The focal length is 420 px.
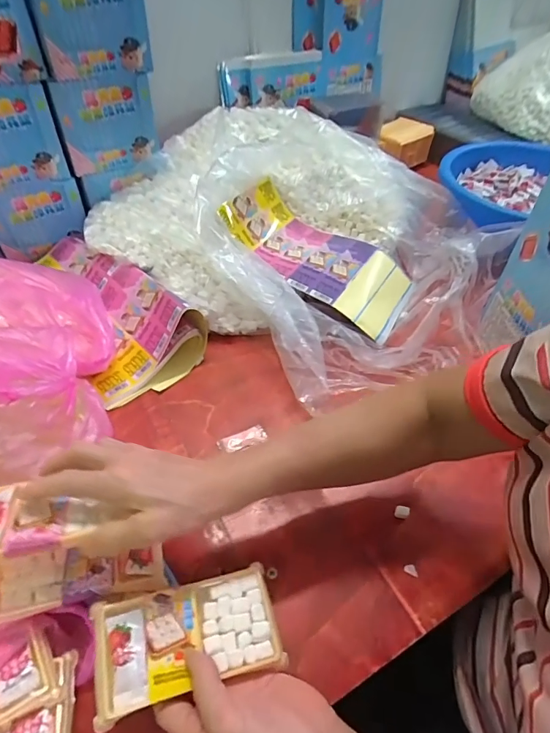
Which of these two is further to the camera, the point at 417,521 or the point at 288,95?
the point at 288,95

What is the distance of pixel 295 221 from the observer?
2.421 ft

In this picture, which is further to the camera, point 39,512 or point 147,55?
point 147,55

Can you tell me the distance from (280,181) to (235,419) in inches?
17.32

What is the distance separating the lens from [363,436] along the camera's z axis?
353 millimetres

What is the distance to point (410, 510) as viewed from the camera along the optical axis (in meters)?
0.441

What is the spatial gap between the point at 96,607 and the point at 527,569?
0.309 meters

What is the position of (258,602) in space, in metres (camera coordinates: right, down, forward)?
(-0.014, 0.194, 0.350)

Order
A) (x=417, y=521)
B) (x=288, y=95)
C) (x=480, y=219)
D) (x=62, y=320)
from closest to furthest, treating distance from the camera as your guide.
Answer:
(x=417, y=521), (x=62, y=320), (x=480, y=219), (x=288, y=95)

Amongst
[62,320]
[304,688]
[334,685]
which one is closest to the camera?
[304,688]

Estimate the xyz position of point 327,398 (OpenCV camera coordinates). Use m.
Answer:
(0.064, 0.039, 0.521)

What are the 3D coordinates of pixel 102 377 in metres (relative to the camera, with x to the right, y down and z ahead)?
(-0.228, 0.014, 0.559)

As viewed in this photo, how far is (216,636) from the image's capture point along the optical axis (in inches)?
12.90

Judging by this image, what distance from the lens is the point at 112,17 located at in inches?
22.60

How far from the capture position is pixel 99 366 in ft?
1.675

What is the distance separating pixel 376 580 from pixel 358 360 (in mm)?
274

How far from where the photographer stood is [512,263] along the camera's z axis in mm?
528

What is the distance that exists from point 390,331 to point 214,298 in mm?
258

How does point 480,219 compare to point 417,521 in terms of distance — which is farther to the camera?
point 480,219

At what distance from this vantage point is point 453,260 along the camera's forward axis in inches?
24.28

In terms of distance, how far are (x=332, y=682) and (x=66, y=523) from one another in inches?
9.70

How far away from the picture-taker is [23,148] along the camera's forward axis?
0.632 metres

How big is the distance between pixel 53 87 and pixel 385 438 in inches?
25.88
